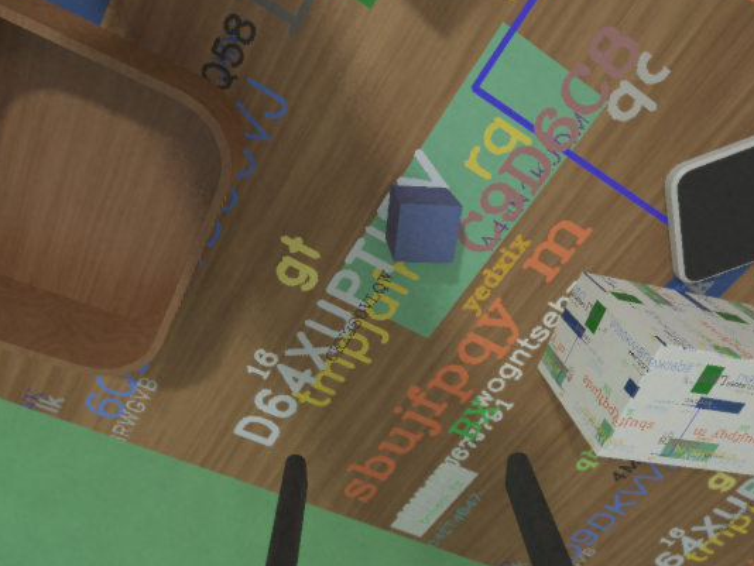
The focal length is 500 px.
Question: Should the jaws be shifted right to match up with the tray at (52, 178)?
A) Yes B) No
Answer: B) No

Question: Moving forward 4 cm along where it's aimed, does the hand stay short of the box at (679, 378)?
A) Yes B) No
Answer: A) Yes

Question: Please estimate the fingertips' distance from the cube at (422, 225).
A) 11 cm B) 23 cm
Answer: A) 11 cm

Question: How far to go forward till I'm level with the surface at (397, 463)?
A) 14 cm B) 27 cm C) 4 cm D) 8 cm
Answer: A) 14 cm

Question: Would the gripper have to move left or right to meet the box at (679, 378)?
A) right B) left
Answer: A) right

Question: wrist view, fingers at the surface at (624, 249), up or down?
A) down B) up
Answer: B) up

